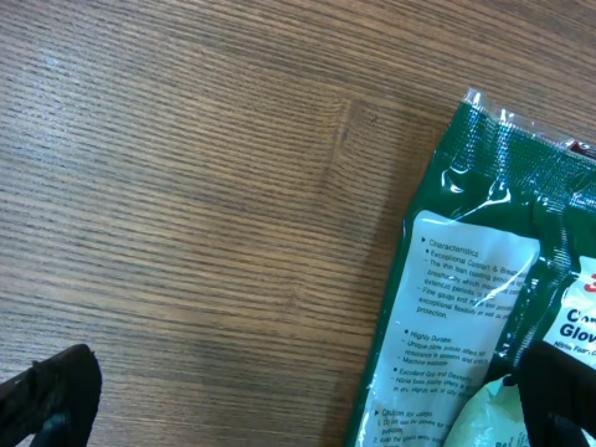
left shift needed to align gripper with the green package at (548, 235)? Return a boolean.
False
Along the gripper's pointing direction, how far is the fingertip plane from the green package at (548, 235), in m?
Approx. 0.069 m.
